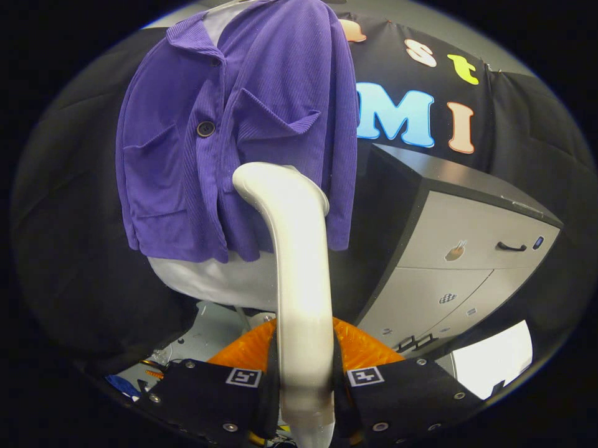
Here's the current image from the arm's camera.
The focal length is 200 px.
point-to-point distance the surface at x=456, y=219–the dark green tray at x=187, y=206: Not visible
purple jacket pixel: x=238, y=134
distance camera to the surface at x=281, y=114: 199 mm
pale dress form pixel: x=210, y=280
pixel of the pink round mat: Pink round mat not visible
garment steamer (x, y): x=298, y=261
the surface at x=180, y=263 / the surface at x=273, y=139 distance: 288 mm
the grey cabinet at x=460, y=249 distance from lens: 238 mm
